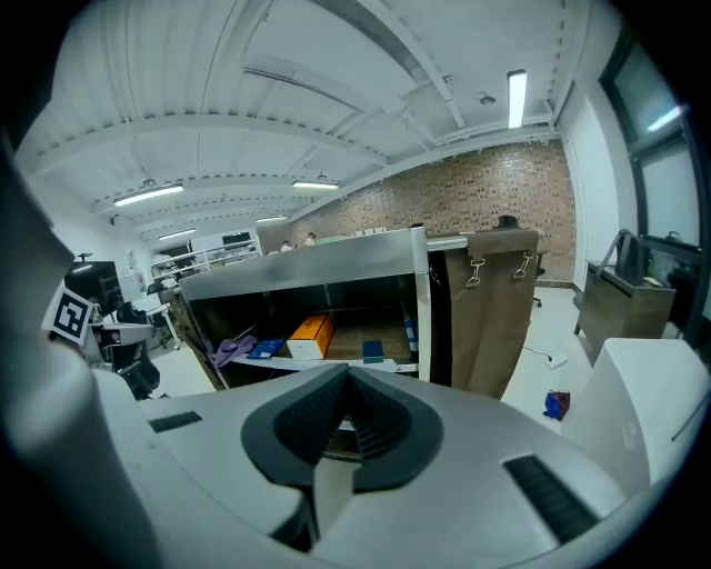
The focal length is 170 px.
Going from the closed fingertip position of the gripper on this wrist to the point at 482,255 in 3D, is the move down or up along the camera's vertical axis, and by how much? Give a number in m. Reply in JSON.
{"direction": "up", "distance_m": 0.108}

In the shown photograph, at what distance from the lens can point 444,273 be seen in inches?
12.46

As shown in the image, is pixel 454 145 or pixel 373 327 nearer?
pixel 373 327

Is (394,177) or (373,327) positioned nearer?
(373,327)

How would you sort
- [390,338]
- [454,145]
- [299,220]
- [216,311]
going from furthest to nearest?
1. [299,220]
2. [454,145]
3. [216,311]
4. [390,338]

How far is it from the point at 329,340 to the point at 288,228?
6329 millimetres

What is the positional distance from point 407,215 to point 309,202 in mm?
3240

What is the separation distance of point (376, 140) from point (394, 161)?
88.7 cm

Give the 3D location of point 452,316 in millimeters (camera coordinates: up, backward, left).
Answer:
(-69, -322, -213)

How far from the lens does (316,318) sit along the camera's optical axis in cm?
54.6

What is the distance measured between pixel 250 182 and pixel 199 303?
3557 mm

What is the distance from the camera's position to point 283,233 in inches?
227.44

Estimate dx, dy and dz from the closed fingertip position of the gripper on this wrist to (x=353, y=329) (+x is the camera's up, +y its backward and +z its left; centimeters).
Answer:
(-11.1, -48.1, -1.2)

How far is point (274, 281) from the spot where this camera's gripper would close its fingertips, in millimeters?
288

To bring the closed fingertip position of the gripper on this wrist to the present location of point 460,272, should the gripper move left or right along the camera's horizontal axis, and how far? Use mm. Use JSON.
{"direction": "right", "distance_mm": 219}

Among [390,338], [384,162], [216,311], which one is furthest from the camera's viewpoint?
[384,162]

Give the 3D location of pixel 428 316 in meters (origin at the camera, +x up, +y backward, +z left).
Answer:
(-0.062, -0.304, -0.146)

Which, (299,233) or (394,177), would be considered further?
(299,233)

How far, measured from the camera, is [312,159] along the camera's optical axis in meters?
2.79

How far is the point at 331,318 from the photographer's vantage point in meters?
0.71

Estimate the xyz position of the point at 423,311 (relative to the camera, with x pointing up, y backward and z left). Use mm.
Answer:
(-53, -304, -136)

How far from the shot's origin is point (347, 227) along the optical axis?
449.5 centimetres

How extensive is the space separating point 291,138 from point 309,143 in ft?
1.14

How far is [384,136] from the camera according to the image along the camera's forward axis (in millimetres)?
2346

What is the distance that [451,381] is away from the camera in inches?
14.99

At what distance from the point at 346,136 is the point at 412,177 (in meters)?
1.58

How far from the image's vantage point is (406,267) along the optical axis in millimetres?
288
